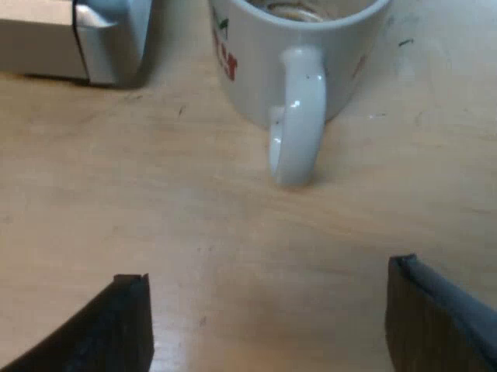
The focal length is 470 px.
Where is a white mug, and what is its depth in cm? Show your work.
Location: (289, 73)
Opposite edges: (300, 22), (300, 184)
Apparent size = 184 - 22 = 162 px
Actual size ~ 7.1 cm
Depth = focal length * actual size / apparent size = 470 * 7.1 / 162 = 20.6 cm
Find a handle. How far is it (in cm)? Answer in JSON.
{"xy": [297, 123], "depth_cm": 19.0}
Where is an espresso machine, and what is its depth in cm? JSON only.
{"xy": [90, 40], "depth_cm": 23.3}
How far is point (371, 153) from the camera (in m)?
0.273
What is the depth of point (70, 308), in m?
0.240
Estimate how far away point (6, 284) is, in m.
0.242
